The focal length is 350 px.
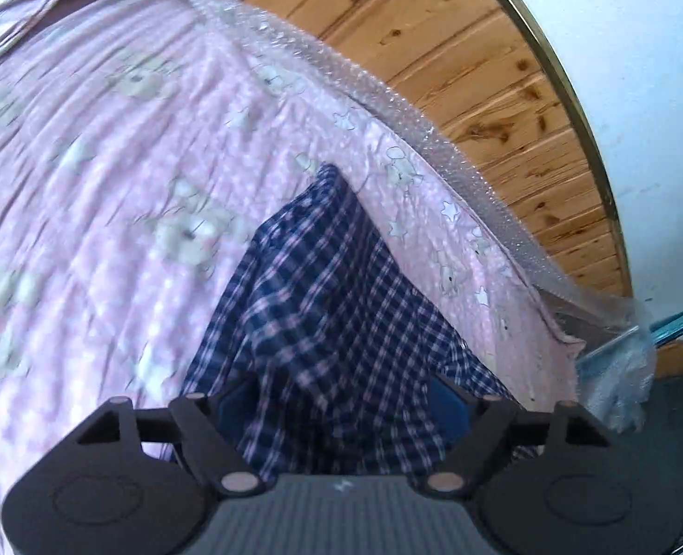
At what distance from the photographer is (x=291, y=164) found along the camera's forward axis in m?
0.257

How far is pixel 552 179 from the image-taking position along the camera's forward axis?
424mm

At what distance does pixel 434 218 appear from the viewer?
0.401 meters

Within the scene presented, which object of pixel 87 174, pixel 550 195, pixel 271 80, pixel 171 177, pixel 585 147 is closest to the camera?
pixel 87 174

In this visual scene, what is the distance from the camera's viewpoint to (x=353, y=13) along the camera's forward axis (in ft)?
0.892

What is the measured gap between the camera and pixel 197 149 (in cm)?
20.0

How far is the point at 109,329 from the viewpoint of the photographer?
0.131 m

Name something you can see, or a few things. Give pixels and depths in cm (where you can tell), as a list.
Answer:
- wooden plank floor (505, 105): 34.2 cm
- white wall (644, 77)
- pink bedspread (86, 179): 14.2 cm

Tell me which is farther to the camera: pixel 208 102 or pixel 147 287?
pixel 208 102

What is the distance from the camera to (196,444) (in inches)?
2.70

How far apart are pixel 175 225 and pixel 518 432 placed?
183 millimetres

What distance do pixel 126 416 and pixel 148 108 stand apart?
7.63 inches

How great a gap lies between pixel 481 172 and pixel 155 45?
0.419 meters

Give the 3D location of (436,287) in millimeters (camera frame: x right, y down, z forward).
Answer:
(100, 9, 353)

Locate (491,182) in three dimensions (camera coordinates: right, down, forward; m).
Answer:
(0.214, -0.138, 0.454)

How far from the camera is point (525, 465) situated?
56mm

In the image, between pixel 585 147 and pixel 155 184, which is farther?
pixel 585 147

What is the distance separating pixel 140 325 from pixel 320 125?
9.43 inches
